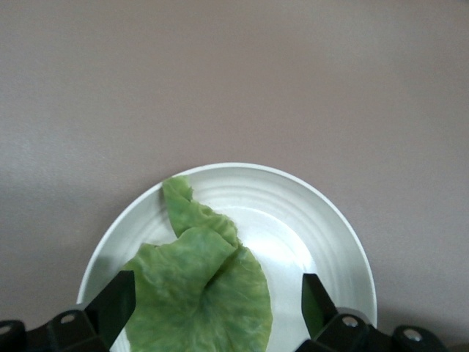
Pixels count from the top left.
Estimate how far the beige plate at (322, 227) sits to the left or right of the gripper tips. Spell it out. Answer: right by seven centimetres
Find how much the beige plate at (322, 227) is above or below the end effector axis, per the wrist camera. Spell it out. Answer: up by two centimetres
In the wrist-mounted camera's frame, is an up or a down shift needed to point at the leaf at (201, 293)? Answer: down
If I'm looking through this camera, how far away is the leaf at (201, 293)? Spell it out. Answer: nineteen centimetres
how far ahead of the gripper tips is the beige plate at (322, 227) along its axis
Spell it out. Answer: five centimetres
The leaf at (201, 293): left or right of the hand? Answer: left
